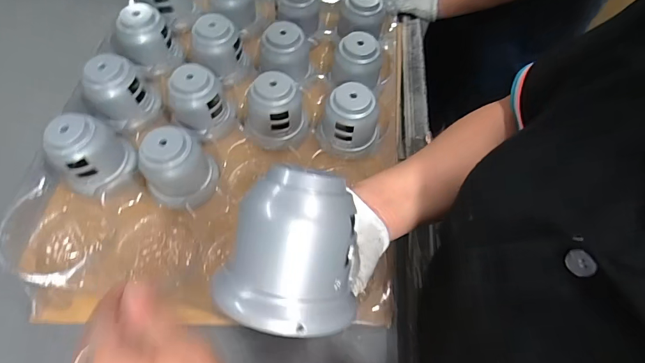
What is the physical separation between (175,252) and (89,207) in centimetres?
13.4

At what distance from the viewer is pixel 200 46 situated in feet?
1.833

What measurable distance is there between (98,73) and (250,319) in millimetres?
445

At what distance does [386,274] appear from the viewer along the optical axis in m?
0.419

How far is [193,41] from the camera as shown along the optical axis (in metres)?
0.564

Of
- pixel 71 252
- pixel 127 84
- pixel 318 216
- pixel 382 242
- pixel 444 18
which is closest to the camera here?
pixel 318 216

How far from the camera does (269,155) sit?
0.546m

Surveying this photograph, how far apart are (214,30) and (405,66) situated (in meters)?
0.320

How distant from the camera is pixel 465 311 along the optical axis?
0.705 feet

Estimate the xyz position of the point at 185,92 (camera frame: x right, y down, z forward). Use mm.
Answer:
(-176, -114, 496)

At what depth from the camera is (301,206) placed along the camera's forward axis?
0.212 metres

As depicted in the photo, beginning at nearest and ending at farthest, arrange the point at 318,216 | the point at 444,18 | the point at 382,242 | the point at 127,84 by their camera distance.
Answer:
the point at 318,216
the point at 382,242
the point at 127,84
the point at 444,18

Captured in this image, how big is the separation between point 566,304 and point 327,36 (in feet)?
1.865

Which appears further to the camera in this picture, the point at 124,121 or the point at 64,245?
the point at 124,121

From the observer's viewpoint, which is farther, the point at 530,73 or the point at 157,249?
the point at 157,249

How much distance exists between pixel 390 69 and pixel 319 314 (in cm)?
46.2

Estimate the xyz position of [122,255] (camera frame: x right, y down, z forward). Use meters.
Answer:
(-0.236, 0.088, 0.455)

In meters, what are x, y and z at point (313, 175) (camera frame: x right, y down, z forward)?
(-0.005, -0.003, 0.216)

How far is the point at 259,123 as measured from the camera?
1.860ft

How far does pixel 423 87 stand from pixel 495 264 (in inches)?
19.17

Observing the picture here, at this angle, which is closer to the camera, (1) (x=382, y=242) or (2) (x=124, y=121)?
(1) (x=382, y=242)

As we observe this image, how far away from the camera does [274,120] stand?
0.516m

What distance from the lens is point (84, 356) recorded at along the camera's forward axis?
21.1 centimetres
